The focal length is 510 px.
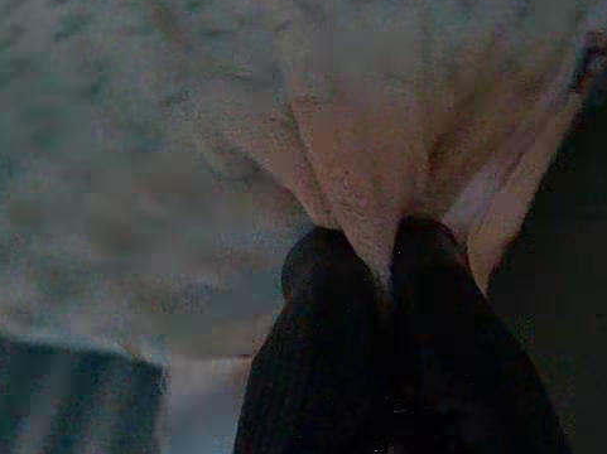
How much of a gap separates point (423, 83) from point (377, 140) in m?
0.019

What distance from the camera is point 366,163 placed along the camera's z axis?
0.272ft

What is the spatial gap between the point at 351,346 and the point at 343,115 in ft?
0.140

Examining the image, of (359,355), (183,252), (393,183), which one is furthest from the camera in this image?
(183,252)

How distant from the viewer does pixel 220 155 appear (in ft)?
0.330

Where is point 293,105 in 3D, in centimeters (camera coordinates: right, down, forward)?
(-0.2, -2.2, 9.1)

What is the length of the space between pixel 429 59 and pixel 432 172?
0.084 ft

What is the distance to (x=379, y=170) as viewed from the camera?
83mm

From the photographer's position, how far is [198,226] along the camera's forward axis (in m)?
0.102

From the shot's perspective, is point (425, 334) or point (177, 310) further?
point (177, 310)

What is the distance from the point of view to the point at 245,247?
3.78 inches

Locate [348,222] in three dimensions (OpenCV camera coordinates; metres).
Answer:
(0.007, -0.001, 0.077)

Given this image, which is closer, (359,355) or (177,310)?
(359,355)

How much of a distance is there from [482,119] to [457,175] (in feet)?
0.051

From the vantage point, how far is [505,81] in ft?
0.344

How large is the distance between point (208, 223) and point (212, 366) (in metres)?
0.027

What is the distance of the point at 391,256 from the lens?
0.076 m

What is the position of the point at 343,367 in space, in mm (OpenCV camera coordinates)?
(5, 16, 60)

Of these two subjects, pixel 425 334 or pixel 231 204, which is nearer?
pixel 425 334

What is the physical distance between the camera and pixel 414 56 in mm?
99

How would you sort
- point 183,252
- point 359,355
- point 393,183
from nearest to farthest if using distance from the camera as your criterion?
point 359,355 < point 393,183 < point 183,252

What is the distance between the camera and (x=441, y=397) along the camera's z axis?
58 millimetres
